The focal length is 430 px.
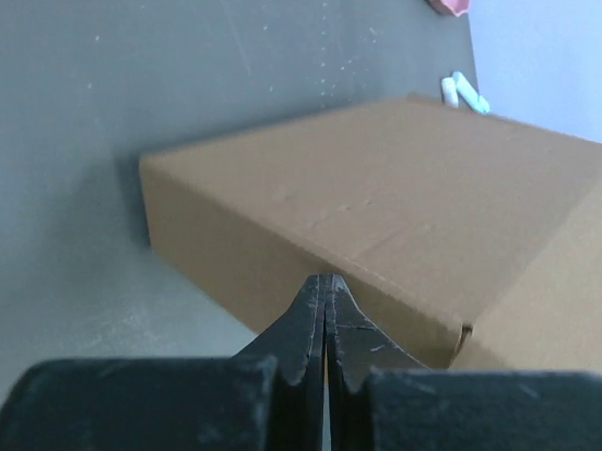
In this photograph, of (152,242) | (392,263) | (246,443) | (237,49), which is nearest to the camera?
(246,443)

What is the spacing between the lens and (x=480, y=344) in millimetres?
120

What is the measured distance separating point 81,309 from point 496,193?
0.221m

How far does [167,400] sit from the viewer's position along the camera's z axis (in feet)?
0.107

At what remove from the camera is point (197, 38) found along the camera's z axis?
287mm

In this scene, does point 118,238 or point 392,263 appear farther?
point 118,238

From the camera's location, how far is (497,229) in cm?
17.7

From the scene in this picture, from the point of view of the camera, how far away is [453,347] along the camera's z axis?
0.124m

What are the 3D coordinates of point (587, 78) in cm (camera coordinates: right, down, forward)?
(44.8, -23.1, 64.0)

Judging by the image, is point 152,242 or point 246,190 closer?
point 246,190

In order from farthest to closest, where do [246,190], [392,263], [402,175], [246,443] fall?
1. [402,175]
2. [246,190]
3. [392,263]
4. [246,443]

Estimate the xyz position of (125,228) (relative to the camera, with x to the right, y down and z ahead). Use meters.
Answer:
(-0.099, 0.002, 0.245)

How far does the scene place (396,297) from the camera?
13.6 cm

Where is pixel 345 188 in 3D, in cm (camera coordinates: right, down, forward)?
(2.2, -1.8, 20.5)

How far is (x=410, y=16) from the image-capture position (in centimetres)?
52.5

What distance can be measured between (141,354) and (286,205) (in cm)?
13.3

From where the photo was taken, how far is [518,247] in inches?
6.51

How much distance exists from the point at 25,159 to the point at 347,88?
0.954ft

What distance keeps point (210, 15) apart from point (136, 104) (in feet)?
0.302

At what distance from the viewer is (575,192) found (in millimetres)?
220

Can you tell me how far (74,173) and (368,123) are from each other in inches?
7.58

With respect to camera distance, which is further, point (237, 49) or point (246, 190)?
point (237, 49)
